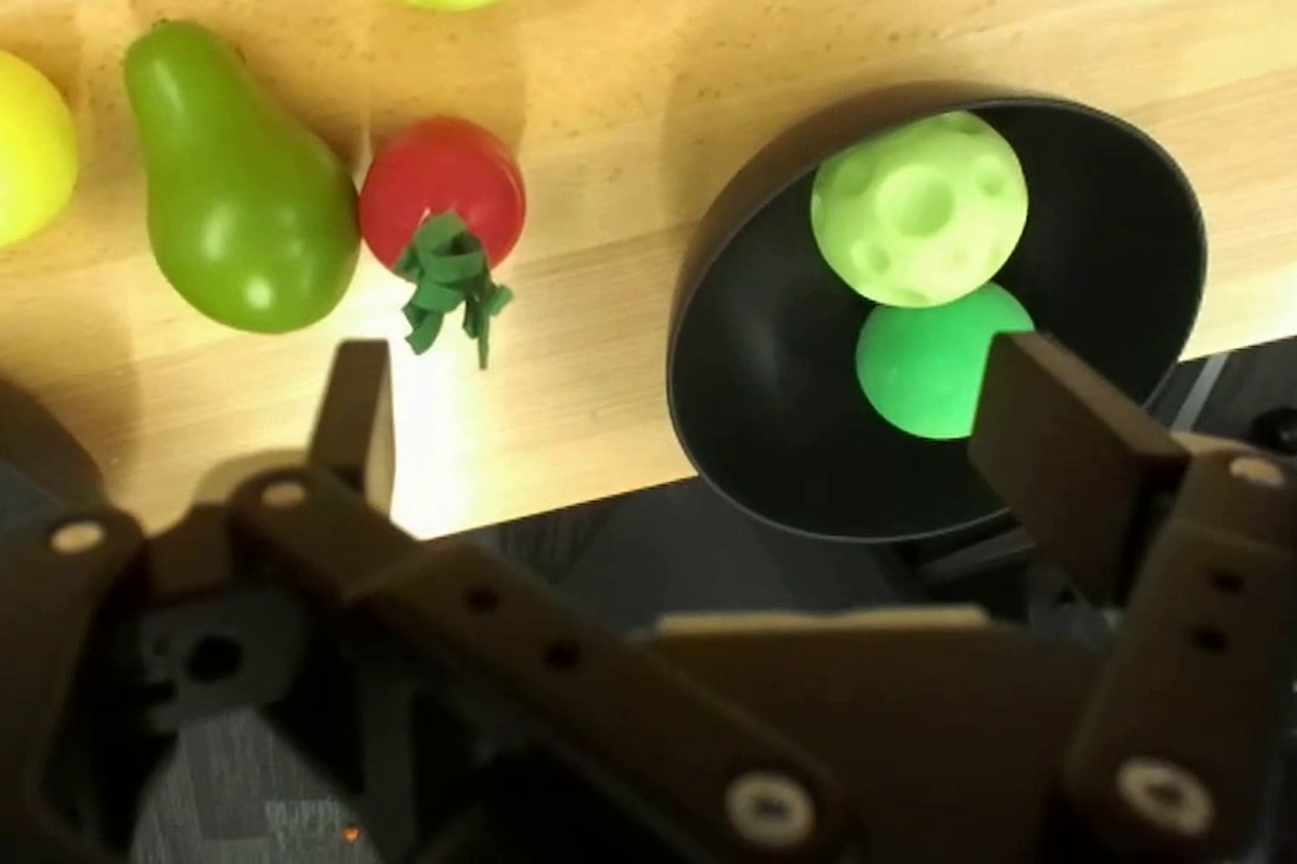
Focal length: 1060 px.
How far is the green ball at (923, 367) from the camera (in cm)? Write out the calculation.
Actual size ≈ 4.9 cm
Edges: (890, 421), (967, 296)
Size in the image = √((967 − 890)² + (421 − 296)²) = 147 px
Depth = focal length × actual size ÷ size in the image = 1060 × 4.9 ÷ 147 = 35.3 cm
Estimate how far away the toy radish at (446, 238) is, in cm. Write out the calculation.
Actual size ≈ 4.5 cm
Edges: (361, 224), (511, 249)
Size in the image = √((511 − 361)² + (249 − 224)²) = 152 px
Depth = focal length × actual size ÷ size in the image = 1060 × 4.5 ÷ 152 = 31.4 cm
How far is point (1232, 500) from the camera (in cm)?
10.5
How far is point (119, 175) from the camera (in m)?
0.35
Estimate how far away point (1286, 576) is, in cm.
9.0
